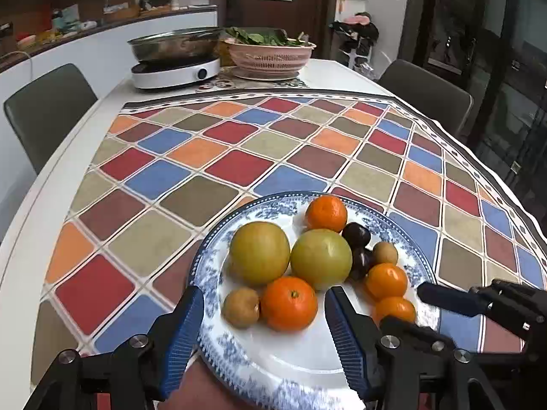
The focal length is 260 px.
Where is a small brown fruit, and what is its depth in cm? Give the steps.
Position in the image: (242, 307)
Edges: (240, 287), (240, 329)
Size in the image = 329 − 287 = 42 px
Physical size ≈ 3.0 cm
Distance from the camera = focal length × physical size ÷ size in the image = 260 × 3.0 ÷ 42 = 18.6 cm
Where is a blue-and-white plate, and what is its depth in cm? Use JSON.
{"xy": [293, 402], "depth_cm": 13.8}
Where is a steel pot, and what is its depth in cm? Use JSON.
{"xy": [176, 49], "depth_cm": 48.3}
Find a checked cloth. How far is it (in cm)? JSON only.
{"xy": [225, 158], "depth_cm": 34.0}
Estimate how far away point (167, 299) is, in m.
0.197
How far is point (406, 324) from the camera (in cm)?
13.4
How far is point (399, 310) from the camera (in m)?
0.168
